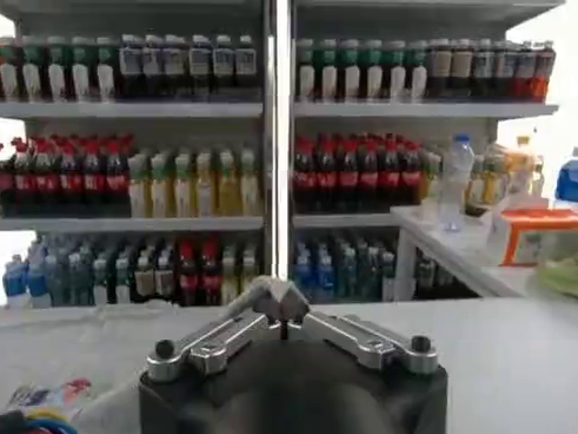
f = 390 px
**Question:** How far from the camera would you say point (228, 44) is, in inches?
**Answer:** 47.9

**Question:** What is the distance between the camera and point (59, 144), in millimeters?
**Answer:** 1286

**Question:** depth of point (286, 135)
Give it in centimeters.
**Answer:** 112.4

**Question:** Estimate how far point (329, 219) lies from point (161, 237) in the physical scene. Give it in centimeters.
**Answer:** 65.7

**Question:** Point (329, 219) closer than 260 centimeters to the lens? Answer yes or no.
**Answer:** yes

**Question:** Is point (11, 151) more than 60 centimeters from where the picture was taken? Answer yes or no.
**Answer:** yes

